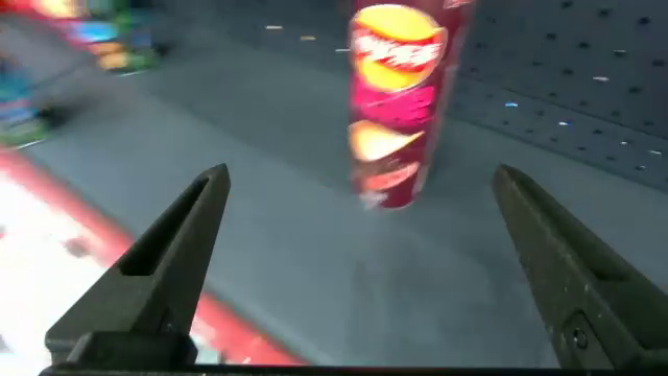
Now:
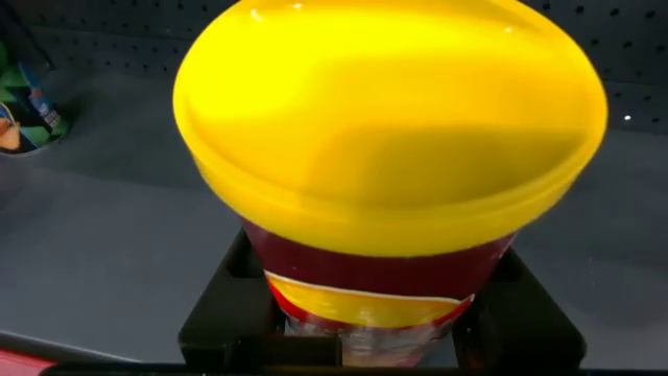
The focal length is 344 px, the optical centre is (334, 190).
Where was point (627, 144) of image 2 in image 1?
[625, 194]
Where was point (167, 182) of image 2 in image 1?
[205, 117]
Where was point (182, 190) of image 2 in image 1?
[212, 126]
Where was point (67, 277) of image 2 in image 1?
[119, 162]
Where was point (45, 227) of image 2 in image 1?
[119, 126]
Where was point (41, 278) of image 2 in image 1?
[105, 158]
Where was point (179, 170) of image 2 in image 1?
[216, 111]
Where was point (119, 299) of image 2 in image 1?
[142, 186]
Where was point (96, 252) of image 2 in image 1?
[142, 152]
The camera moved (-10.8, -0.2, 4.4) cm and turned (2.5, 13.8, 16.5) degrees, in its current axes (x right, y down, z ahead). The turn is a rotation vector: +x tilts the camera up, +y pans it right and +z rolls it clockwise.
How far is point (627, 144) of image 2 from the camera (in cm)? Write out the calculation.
Same point in image 1: (625, 194)
Lens distortion: small
Without the rotation = (625, 194) rotated by (-2.5, -13.8, -16.5) degrees = (498, 147)
Parallax in x = 498 − 627 = -129 px
Pixels from centre = 498 − 334 = 164 px
Depth = (focal length × move right − pixels from centre × move ahead) ÷ parallax = (344 × (-10.8) − 164 × 4.4) ÷ (-129) = (-3715.2 − 721.6) ÷ (-129) = -4436.8 ÷ (-129) = 34.4 cm
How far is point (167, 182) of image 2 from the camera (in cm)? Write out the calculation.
Same point in image 1: (205, 117)
Lens distortion: small
Without the rotation = (205, 117) rotated by (-2.5, -13.8, -16.5) degrees = (85, 181)
Parallax in x = 85 − 167 = -82 px
Pixels from centre = 85 − 334 = -249 px
Depth = (focal length × move right − pixels from centre × move ahead) ÷ parallax = (344 × (-10.8) − (-249) × 4.4) ÷ (-82) = (-3715.2 − (-1095.6)) ÷ (-82) = -2619.6 ÷ (-82) = 31.9 cm
